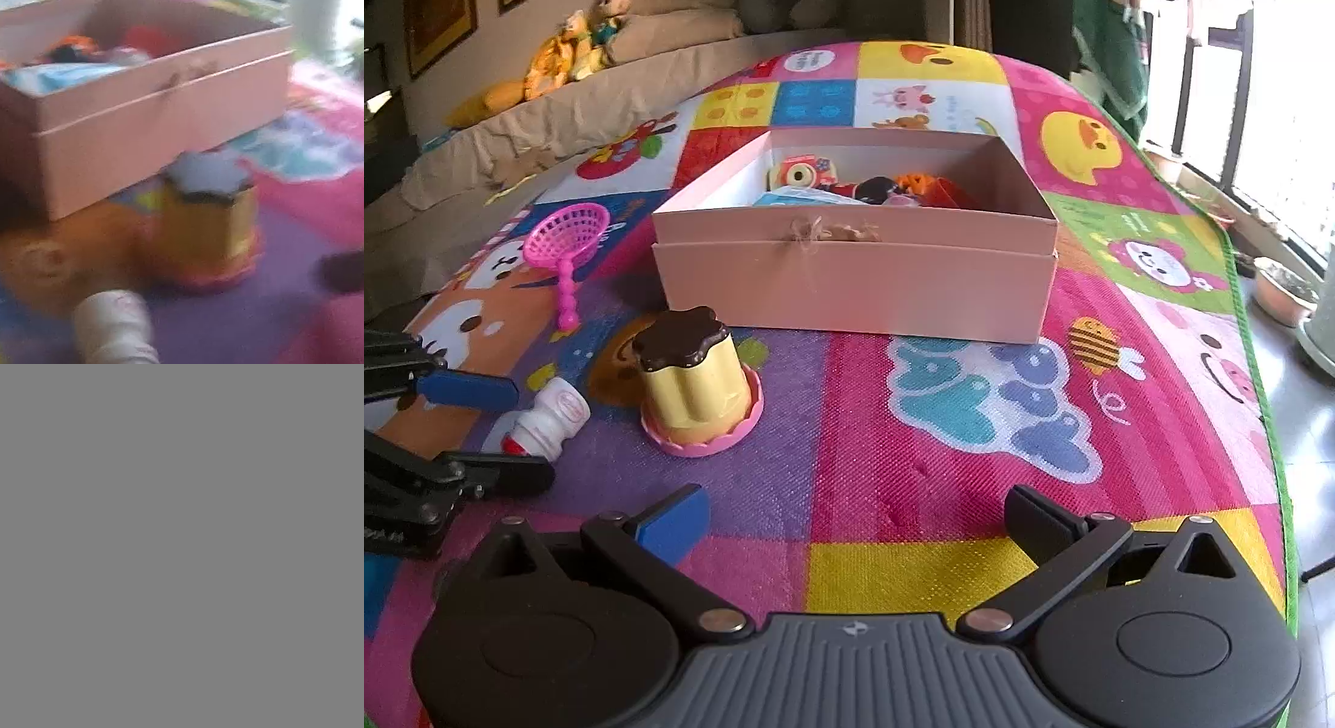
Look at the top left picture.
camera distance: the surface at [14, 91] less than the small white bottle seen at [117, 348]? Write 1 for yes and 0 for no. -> 0
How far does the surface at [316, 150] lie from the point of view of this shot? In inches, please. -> The camera is 12.3in from the surface at [316, 150].
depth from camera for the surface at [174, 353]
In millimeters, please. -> That's 174mm.
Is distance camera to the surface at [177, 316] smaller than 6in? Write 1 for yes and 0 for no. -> 0
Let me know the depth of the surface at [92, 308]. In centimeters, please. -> Roughly 15.7cm.
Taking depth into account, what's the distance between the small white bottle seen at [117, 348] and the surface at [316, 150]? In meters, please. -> Around 0.220m, point to point.
